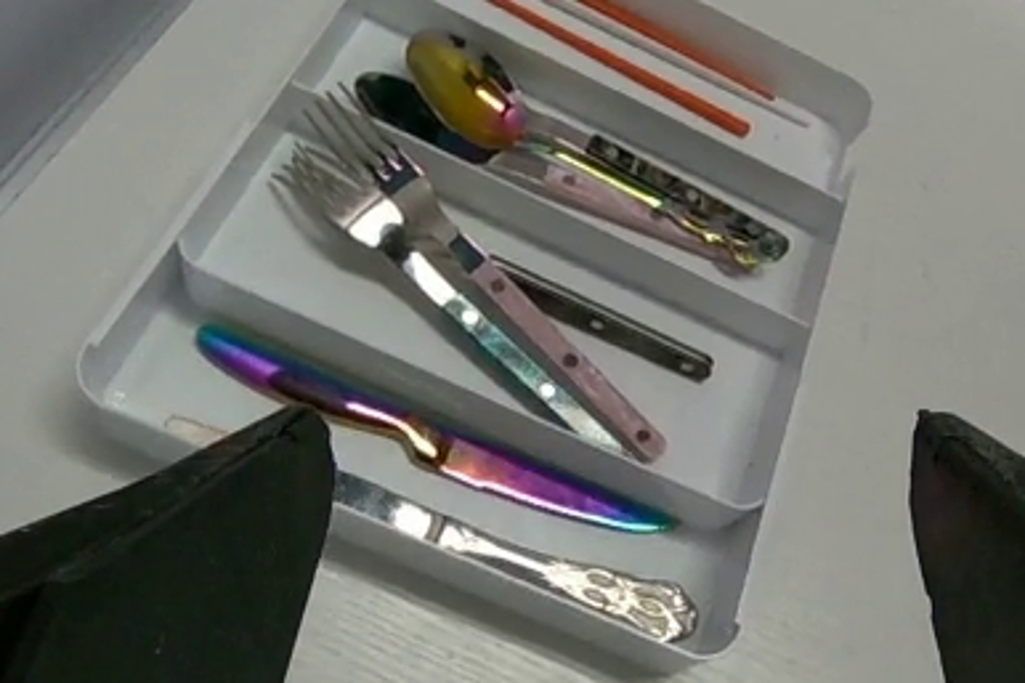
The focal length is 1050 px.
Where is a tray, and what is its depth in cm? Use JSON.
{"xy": [235, 261], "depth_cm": 44.6}
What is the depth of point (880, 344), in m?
0.544
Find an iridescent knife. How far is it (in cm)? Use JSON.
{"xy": [245, 357], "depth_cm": 42.8}
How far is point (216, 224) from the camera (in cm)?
44.2
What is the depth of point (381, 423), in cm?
43.5
